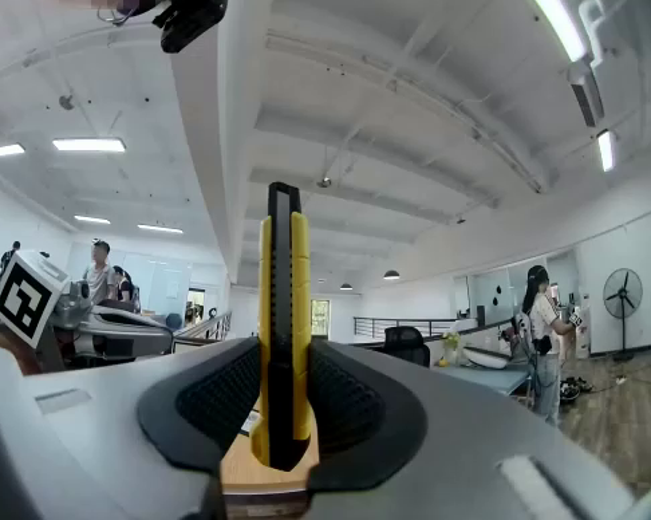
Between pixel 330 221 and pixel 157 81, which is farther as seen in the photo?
pixel 330 221

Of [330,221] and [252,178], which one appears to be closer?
[252,178]

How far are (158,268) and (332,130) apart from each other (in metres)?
5.765

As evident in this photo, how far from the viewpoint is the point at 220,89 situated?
730 millimetres

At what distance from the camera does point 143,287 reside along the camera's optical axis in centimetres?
434.8

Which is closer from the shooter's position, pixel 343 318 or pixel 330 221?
pixel 330 221

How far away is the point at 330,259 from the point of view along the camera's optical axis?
6.915 metres

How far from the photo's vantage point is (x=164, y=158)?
278.5cm

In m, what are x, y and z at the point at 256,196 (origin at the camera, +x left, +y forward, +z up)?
(1.565, 4.336, 1.472)

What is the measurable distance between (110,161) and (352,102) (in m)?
4.737

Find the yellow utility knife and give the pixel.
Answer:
[284,296]

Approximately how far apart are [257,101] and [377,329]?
6.732m

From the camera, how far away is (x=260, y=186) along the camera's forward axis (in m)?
3.996

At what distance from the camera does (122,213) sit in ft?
14.039

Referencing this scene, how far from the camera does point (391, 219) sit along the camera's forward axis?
5664 millimetres

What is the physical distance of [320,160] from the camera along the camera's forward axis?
338.4 cm

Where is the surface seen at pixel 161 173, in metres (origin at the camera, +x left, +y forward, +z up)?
(3.364, 3.147, 1.797)

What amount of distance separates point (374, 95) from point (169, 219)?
6.037 m
